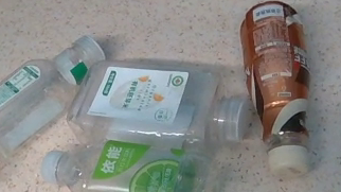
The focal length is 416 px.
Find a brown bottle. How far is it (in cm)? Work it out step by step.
Location: (278, 83)
Endpoints: (247, 91), (308, 83)
Apparent size = √((308 - 247)² + (91 - 83)²) = 62 px
Physical size ≈ 5.2 cm
Distance = focal length × physical size / apparent size = 416 × 5.2 / 62 = 34.9 cm
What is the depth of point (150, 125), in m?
0.367
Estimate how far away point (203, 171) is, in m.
0.325
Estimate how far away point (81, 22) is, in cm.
57.2
